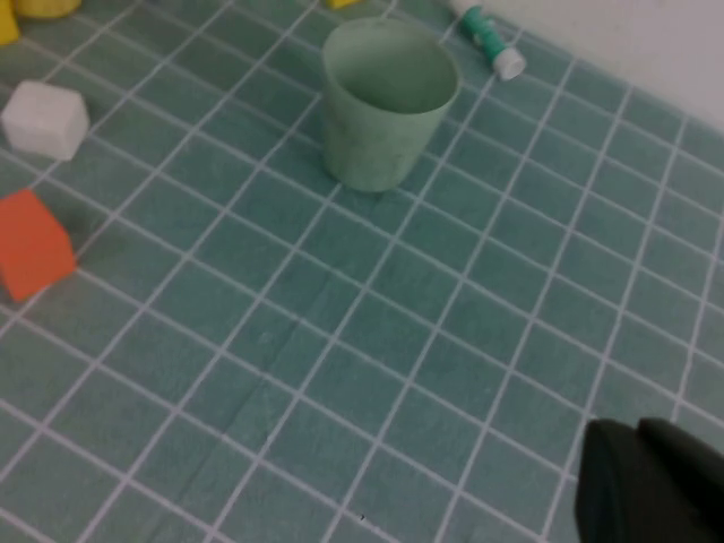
What's the depth to point (306, 146)? (in centimeters)
Answer:
46.0 centimetres
Depth reading at point (308, 154)? (in centimeters)
Answer:
45.7 centimetres
Guess how far point (36, 326) is from the lens. (in centimeters)
Answer:
36.0 centimetres
